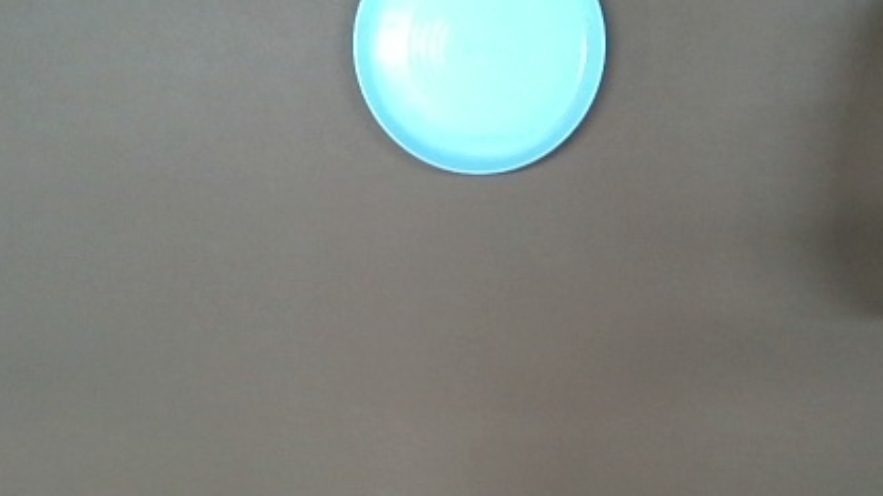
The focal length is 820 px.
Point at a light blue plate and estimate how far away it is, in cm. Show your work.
Pixel: (480, 17)
Opposite edges: (354, 44), (604, 44)
Size in pixels = 604 - 354 = 250 px
Real size: about 18.4 cm
Depth = focal length * real size / size in pixels = 820 * 18.4 / 250 = 60.4 cm
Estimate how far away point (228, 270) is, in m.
0.658
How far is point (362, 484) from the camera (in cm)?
69.2
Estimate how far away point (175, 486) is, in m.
0.699
